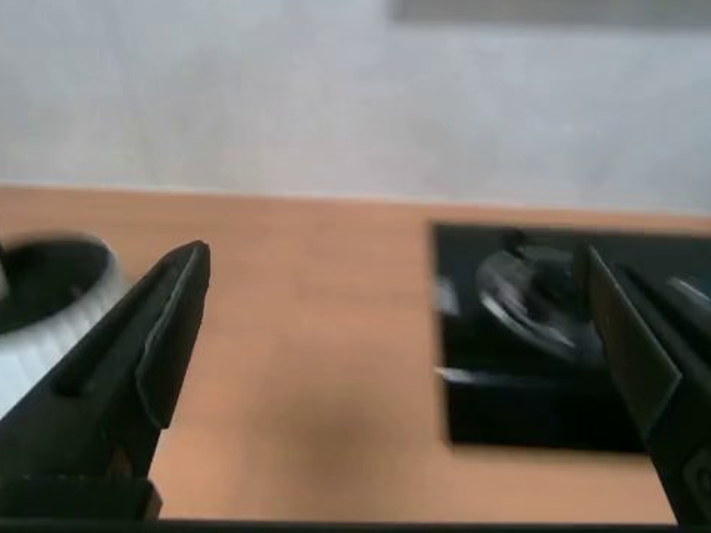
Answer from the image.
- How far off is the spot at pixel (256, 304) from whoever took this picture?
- roughly 615 mm
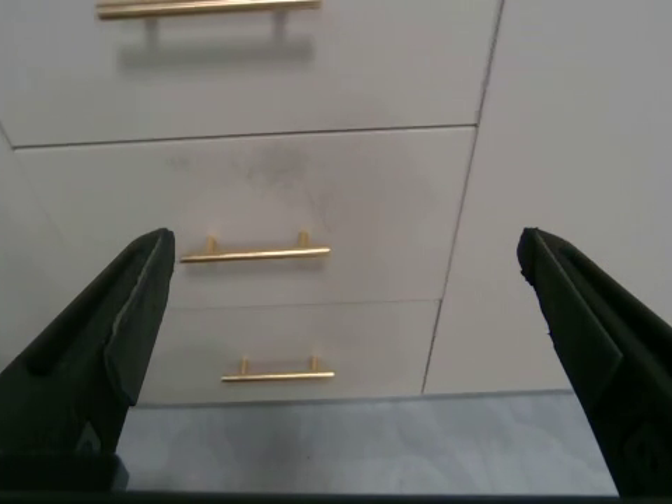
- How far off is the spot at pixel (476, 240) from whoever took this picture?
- roughly 478 mm
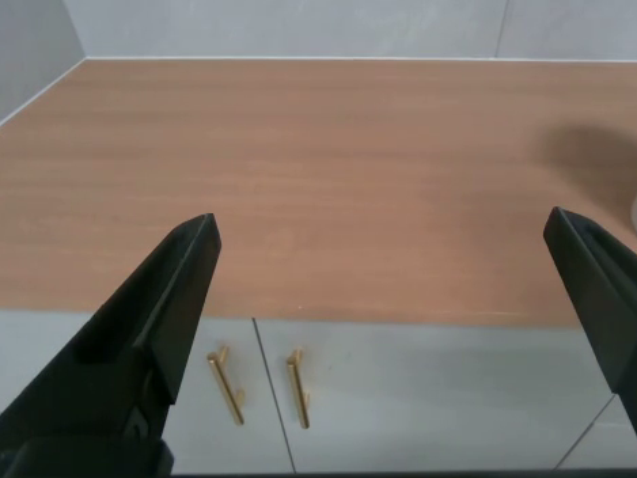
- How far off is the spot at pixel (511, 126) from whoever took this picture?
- roughly 595 mm
